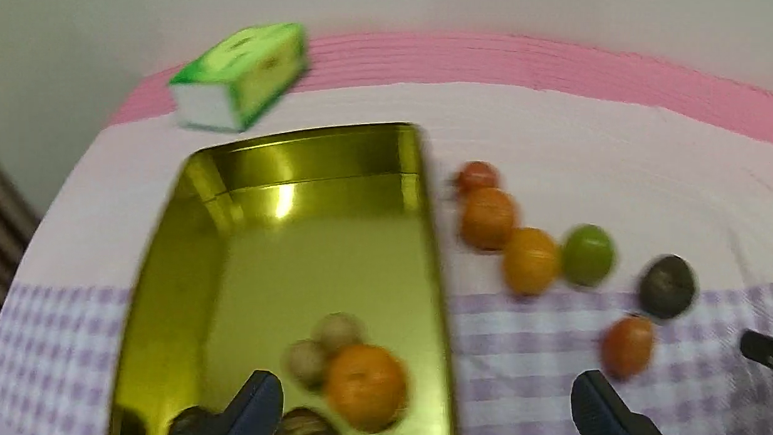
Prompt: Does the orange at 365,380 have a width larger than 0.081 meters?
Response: no

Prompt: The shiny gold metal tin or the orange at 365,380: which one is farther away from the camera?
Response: the shiny gold metal tin

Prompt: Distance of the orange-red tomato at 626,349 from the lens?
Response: roughly 0.185 meters

